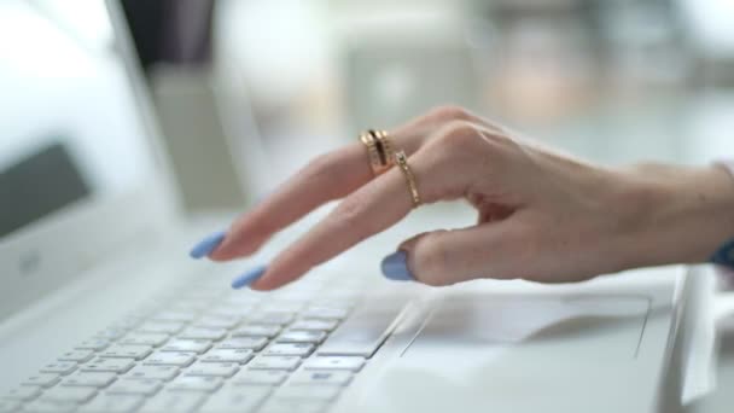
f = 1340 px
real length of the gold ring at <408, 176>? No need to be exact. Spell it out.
Two centimetres
